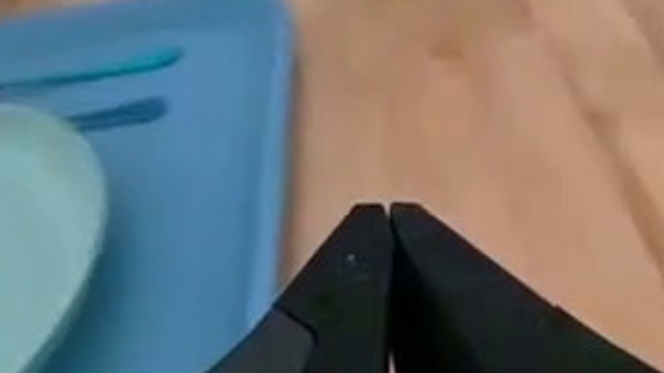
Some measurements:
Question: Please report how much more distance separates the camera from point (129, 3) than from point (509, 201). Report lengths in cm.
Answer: roughly 17.1cm

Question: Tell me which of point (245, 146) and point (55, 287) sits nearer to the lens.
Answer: point (55, 287)

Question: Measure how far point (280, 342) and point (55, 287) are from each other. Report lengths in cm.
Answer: roughly 29.9cm

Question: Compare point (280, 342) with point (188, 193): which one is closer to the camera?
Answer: point (280, 342)

